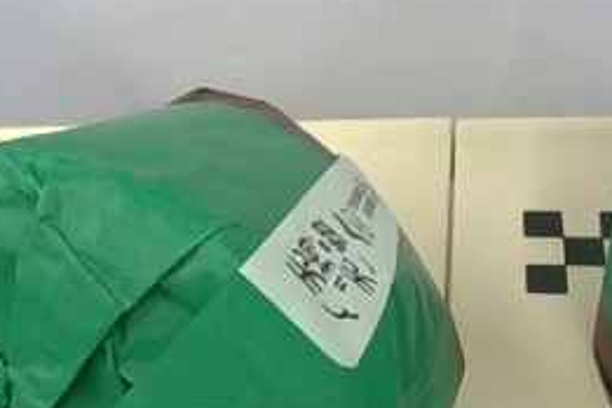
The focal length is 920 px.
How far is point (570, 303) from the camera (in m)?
0.276
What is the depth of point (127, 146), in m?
0.135
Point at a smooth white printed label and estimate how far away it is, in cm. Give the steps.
Position in the image: (327, 261)
Opposite edges: (290, 214), (386, 300)
Span in the image = √((386 − 290)² + (300 − 214)²) = 129 px
Real span ≈ 1.9 cm
Depth = focal length × real span / span in the image = 920 × 1.9 / 129 = 13.6 cm
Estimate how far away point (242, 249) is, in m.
0.121
